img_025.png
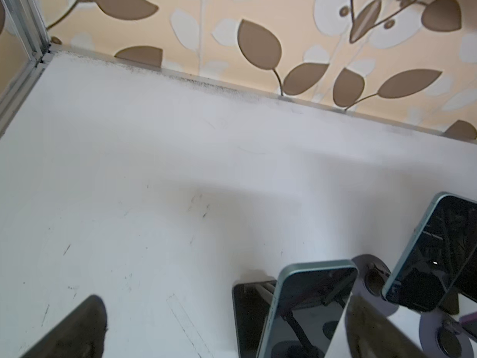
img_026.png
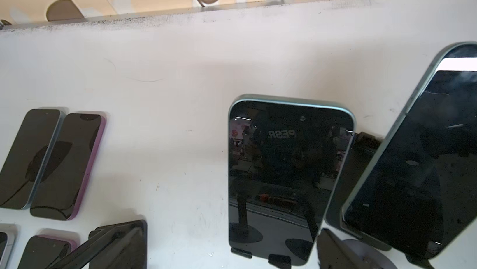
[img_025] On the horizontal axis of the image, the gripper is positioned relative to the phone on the left.
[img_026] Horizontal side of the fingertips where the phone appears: left
